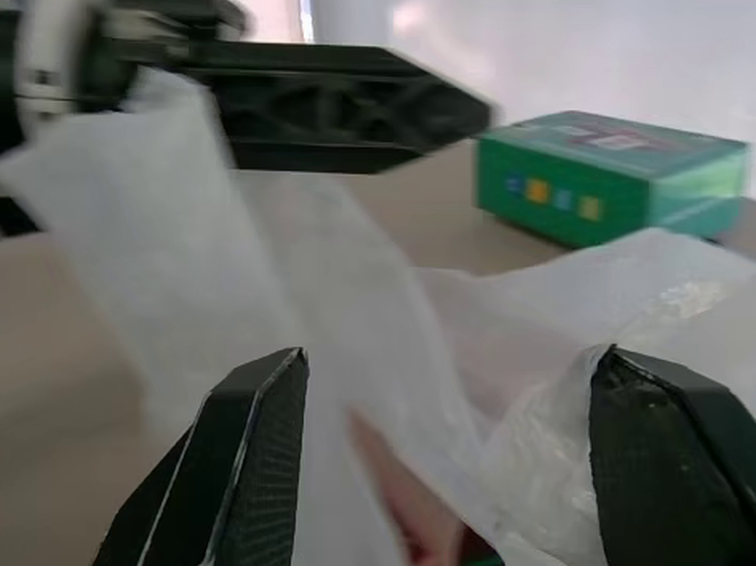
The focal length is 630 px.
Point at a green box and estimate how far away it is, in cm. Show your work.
Pixel: (608, 175)
Opposite edges: (477, 179), (745, 179)
Size in pixels = 745 − 477 = 268 px
Physical size ≈ 21.0 cm
Distance = focal length × physical size ÷ size in pixels = 630 × 21.0 ÷ 268 = 49.4 cm
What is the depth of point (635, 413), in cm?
8.1
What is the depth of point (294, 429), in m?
0.092
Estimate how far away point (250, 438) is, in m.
0.070
